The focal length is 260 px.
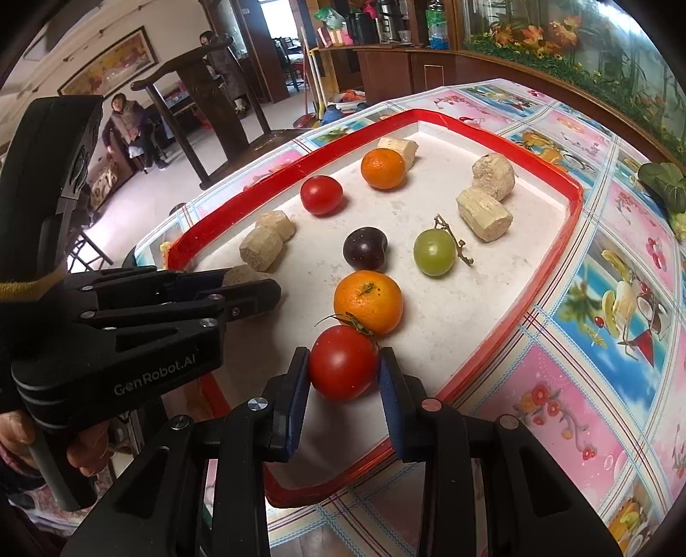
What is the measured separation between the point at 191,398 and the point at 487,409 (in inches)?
6.66

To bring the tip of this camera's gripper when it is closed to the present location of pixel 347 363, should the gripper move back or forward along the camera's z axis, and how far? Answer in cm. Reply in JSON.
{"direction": "back", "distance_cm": 2.8}

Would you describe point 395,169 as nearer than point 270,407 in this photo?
No

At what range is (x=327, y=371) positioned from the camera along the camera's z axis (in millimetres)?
102

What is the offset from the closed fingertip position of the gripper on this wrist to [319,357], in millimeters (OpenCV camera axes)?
(-10, -7, -24)

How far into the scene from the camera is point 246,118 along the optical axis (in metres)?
2.66

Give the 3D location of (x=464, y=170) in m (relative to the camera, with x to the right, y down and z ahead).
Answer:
(0.111, -0.104, 0.202)

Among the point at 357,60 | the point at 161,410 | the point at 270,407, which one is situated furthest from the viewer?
the point at 357,60

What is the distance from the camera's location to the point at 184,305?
9.4cm

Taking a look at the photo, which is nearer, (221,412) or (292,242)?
(221,412)

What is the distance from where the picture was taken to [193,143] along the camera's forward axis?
2.62m

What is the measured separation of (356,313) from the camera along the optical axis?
11.9cm

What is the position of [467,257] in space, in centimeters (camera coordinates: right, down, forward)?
(8.0, -1.8, 15.3)

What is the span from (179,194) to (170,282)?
7.520 feet

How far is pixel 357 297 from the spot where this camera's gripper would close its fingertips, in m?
0.03

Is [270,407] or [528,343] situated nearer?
[270,407]

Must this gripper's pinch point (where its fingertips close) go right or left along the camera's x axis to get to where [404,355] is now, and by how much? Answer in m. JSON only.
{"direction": "right", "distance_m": 0.032}

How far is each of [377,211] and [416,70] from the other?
1349mm

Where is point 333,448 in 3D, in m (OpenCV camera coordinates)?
(-0.003, 0.078, 0.110)

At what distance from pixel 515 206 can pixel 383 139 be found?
126mm

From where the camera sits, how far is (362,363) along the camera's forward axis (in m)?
0.10

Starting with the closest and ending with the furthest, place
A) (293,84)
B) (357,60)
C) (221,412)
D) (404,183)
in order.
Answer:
1. (221,412)
2. (404,183)
3. (357,60)
4. (293,84)

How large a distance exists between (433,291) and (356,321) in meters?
0.05

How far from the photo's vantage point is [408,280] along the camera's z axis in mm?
152

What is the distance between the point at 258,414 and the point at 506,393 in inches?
4.62

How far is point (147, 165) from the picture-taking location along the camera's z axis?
2.36 meters

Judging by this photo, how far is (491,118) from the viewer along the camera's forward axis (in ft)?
0.87
